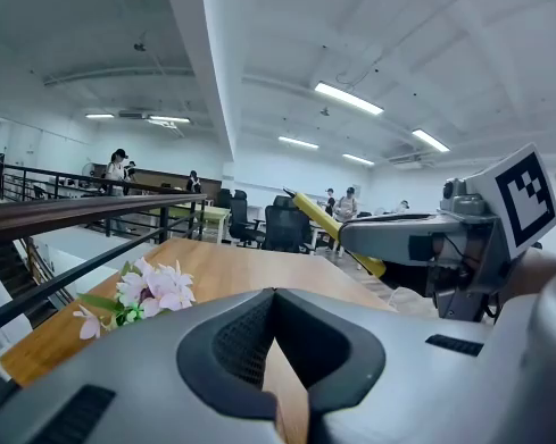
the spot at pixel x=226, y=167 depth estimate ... 5403 millimeters
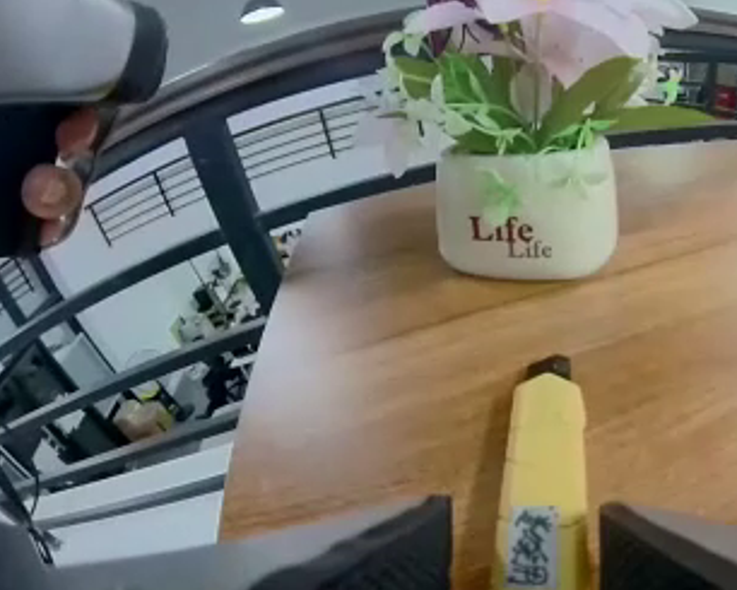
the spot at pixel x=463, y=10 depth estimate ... 129 millimeters
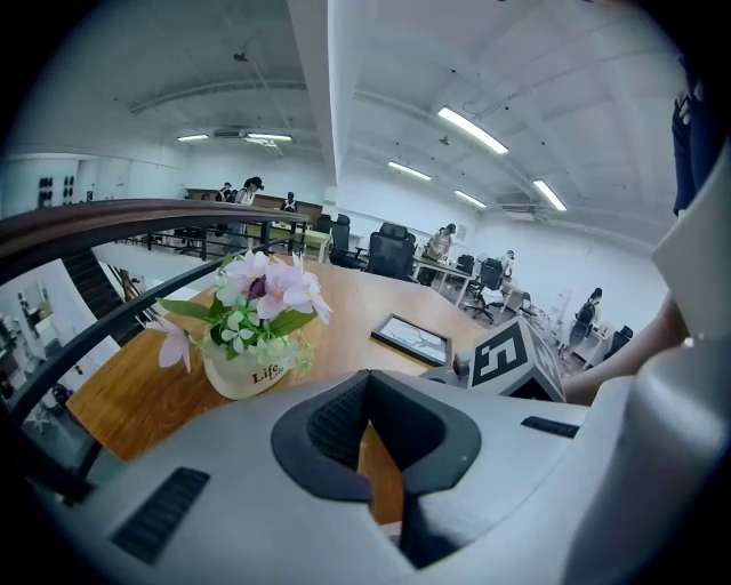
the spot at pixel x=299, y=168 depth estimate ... 4561 millimeters
